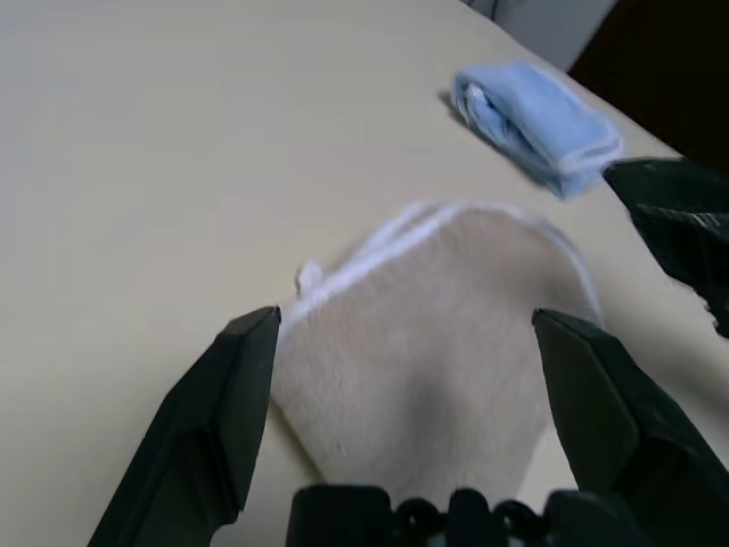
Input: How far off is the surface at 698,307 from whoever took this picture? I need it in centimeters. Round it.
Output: 36 cm
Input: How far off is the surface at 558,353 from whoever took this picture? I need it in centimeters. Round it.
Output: 10 cm
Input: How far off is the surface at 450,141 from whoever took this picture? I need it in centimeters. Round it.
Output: 41 cm
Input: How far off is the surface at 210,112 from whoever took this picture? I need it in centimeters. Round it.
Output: 34 cm
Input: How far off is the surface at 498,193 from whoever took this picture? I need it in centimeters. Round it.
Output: 38 cm
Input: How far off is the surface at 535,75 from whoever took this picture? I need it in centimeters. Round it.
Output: 46 cm
